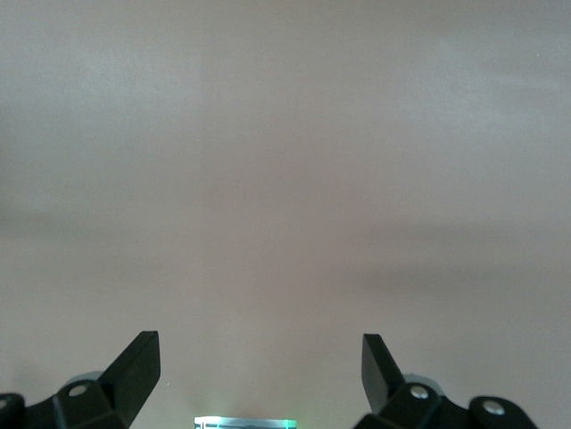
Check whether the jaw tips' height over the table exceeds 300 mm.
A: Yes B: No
A
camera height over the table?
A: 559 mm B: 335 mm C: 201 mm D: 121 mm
A
